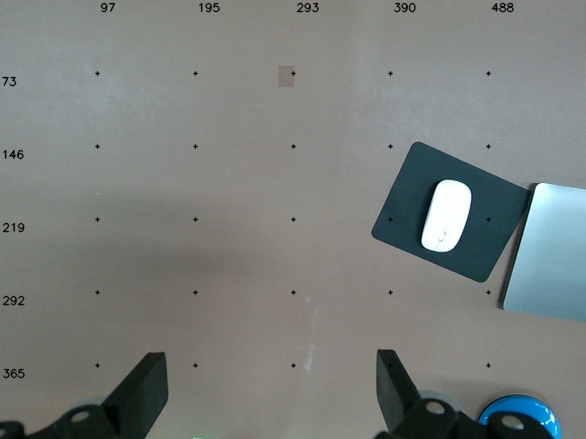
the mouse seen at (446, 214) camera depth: 530 mm
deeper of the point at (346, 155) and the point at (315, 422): the point at (315, 422)
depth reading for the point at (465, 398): 617 mm
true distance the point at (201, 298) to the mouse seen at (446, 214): 412 mm
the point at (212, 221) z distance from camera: 567 mm
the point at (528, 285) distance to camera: 565 mm
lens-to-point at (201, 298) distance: 593 mm
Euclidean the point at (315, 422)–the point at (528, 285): 432 mm
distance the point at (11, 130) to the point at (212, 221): 341 mm
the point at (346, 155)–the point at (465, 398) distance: 473 mm
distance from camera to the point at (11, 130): 546 mm
